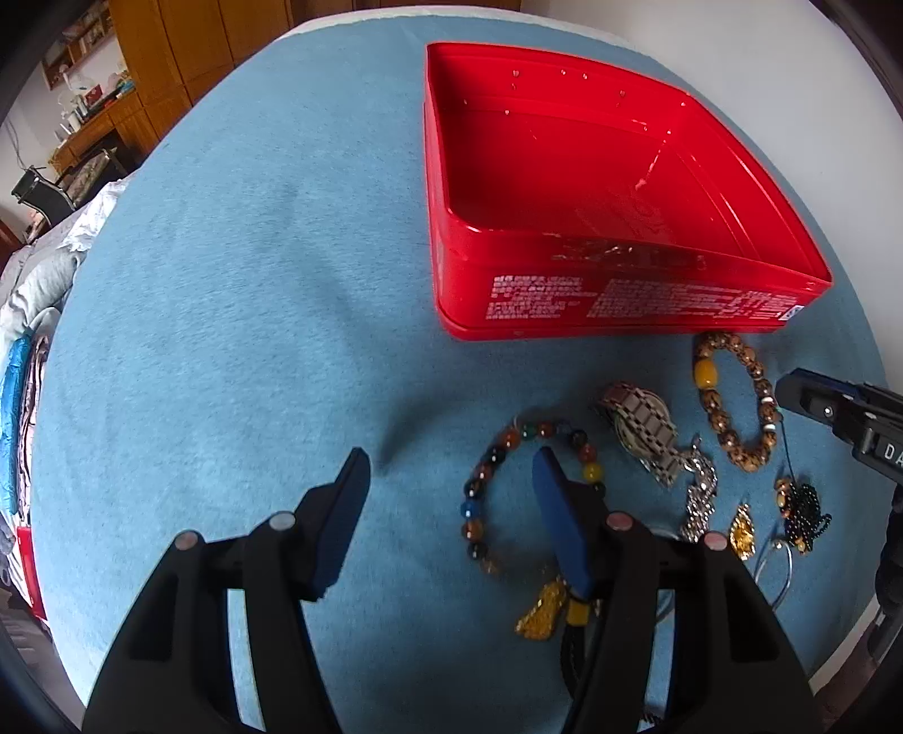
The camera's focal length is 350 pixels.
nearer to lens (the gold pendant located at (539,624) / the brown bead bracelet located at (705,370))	the gold pendant
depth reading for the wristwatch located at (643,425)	125 mm
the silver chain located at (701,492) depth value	121 mm
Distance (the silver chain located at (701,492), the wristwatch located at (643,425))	48 mm
